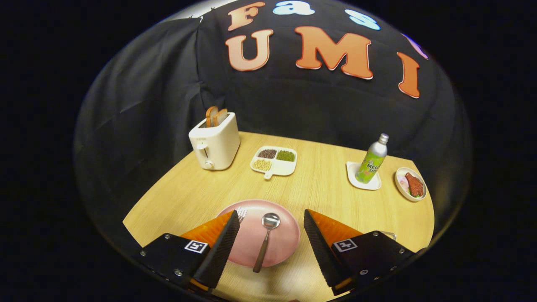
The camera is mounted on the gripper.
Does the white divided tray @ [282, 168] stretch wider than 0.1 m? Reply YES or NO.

YES

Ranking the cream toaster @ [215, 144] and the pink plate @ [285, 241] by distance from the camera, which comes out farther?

cream toaster

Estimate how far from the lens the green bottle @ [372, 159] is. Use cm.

34.2

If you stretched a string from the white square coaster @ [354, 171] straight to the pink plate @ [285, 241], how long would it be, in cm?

38.1

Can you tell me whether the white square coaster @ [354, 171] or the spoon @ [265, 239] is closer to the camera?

spoon

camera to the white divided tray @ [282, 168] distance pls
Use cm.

46.5

